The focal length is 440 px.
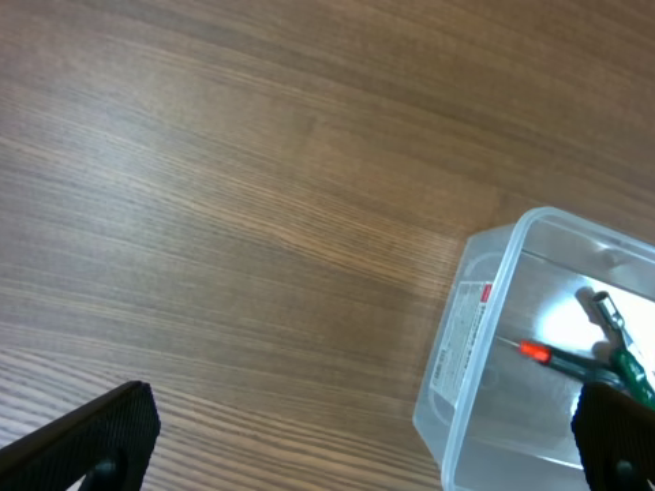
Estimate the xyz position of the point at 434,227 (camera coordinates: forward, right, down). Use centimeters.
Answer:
(35.0, 8.7, -1.5)

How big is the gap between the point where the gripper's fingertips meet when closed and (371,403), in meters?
0.262

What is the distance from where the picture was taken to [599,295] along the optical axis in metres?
0.359

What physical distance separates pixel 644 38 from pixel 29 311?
0.548 metres

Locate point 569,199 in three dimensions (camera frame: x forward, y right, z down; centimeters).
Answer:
(36.4, 21.0, -4.0)

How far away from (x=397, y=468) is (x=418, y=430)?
0.111 ft

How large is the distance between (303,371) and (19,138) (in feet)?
0.838

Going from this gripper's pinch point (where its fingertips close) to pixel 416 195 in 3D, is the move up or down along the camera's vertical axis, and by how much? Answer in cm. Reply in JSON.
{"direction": "up", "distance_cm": 7.4}

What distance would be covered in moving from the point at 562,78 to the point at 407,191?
17.6 centimetres

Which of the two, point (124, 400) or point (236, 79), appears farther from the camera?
point (236, 79)

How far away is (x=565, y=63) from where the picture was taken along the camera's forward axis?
0.368 m

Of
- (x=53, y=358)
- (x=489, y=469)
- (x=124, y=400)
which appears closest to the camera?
(x=124, y=400)

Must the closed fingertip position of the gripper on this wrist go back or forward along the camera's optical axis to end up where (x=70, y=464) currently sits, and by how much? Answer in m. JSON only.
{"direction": "back", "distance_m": 0.022}

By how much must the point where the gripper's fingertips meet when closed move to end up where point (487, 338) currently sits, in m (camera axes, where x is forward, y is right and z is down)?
(0.155, 0.085, 0.020)

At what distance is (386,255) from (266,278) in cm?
9.3

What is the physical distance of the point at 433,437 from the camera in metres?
0.291

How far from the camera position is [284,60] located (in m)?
0.343

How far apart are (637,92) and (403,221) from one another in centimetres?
25.4

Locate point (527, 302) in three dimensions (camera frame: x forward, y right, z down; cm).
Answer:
(35.5, 16.7, 4.7)

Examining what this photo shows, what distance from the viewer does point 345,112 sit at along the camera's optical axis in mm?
346

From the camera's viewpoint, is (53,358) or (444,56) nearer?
(53,358)

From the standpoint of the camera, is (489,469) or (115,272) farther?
(489,469)

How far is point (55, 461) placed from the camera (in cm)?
7.0

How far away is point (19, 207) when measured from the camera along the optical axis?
0.320 m

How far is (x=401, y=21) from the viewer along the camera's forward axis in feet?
1.160

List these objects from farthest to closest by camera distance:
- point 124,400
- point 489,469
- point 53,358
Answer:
point 489,469 → point 53,358 → point 124,400

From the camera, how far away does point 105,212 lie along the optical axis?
325mm
